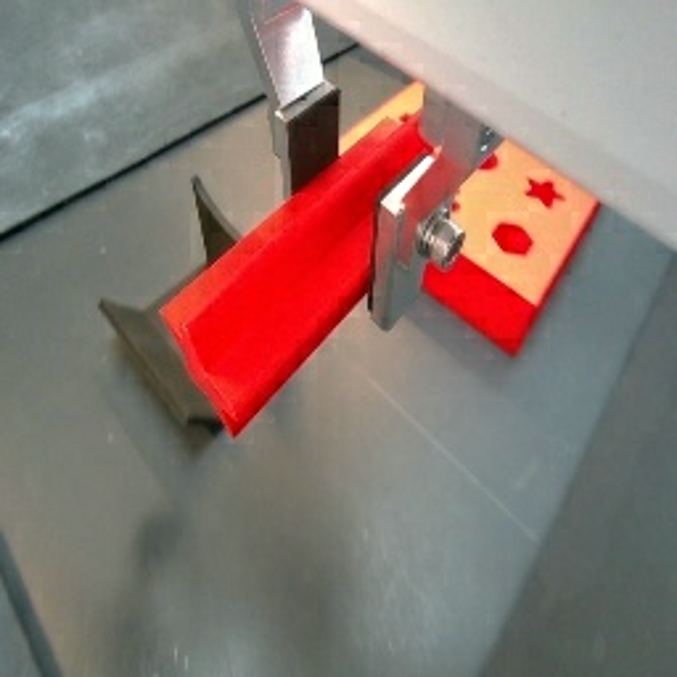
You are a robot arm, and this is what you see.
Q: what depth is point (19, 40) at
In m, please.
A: 0.426 m
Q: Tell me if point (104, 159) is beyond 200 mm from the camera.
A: yes
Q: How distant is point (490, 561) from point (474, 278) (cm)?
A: 16.8 cm
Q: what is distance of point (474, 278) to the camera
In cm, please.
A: 34.6 cm
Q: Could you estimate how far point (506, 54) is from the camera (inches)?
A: 2.5 in
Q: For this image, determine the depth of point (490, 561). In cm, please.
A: 26.7 cm
